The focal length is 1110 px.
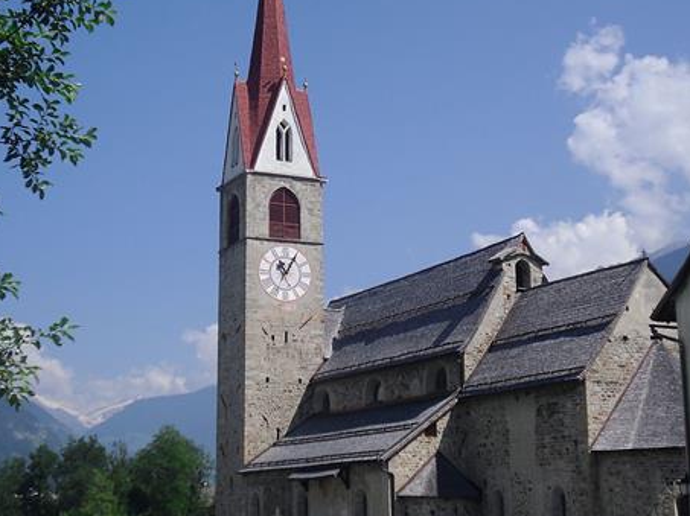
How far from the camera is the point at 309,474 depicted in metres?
45.5

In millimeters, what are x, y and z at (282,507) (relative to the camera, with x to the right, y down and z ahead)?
(-2741, 10939, 48986)

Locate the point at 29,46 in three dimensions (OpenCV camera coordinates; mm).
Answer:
(-3818, -2563, 13326)

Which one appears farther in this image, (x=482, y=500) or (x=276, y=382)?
(x=276, y=382)

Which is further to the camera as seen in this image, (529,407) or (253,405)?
(253,405)

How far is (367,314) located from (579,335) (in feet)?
55.0

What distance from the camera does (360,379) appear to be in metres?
50.8

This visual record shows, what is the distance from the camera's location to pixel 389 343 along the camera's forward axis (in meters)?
50.7

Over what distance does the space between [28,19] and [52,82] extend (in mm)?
839

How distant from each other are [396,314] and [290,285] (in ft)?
19.6

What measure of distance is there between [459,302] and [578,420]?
11584 mm

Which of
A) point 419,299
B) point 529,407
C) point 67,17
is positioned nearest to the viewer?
point 67,17

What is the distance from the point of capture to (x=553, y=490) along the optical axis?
3836 cm

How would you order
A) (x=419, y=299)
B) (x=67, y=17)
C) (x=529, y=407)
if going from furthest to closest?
(x=419, y=299) > (x=529, y=407) > (x=67, y=17)

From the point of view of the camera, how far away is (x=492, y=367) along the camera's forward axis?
43267mm

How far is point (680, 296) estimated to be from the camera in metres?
28.6

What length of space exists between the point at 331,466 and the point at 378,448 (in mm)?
2800

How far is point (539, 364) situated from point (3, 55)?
98.8 ft

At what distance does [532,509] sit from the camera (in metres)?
38.9

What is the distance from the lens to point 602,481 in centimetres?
3639

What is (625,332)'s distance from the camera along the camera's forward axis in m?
39.2

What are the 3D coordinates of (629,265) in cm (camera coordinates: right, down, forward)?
(1054, 28, 4132)
